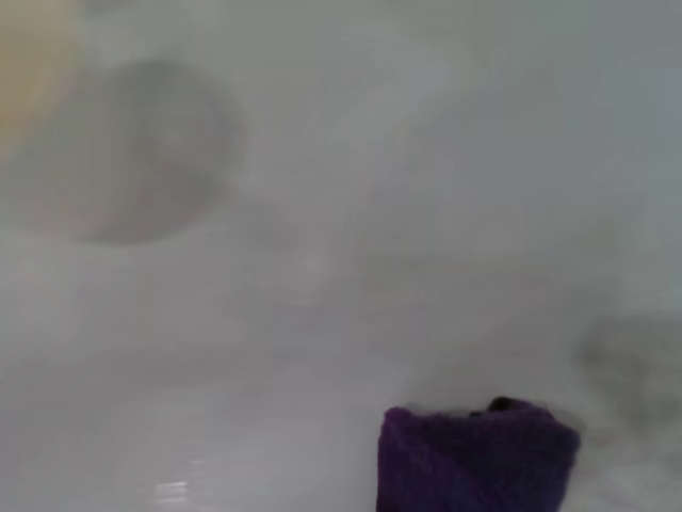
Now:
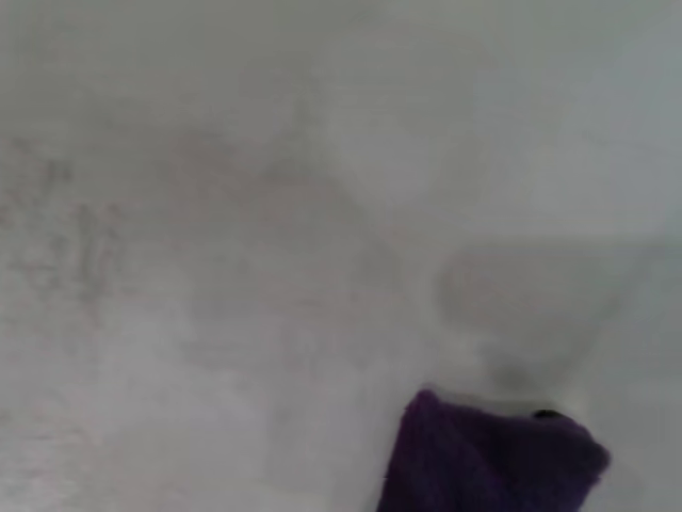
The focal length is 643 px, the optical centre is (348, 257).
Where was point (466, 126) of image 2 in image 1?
out of view
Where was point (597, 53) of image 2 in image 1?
out of view
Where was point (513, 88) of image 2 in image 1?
out of view
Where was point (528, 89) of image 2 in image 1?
out of view
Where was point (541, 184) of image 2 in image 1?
out of view
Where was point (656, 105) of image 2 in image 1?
out of view
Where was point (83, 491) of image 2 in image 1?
out of view
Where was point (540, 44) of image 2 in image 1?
out of view
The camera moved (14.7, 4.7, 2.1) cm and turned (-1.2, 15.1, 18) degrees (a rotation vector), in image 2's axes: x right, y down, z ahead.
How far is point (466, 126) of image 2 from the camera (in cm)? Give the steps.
Same point in image 1: out of view, so can't triangulate
Estimated depth ~ 25.7 cm
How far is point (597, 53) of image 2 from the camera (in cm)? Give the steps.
Same point in image 1: out of view, so can't triangulate
Estimated depth ~ 26.9 cm
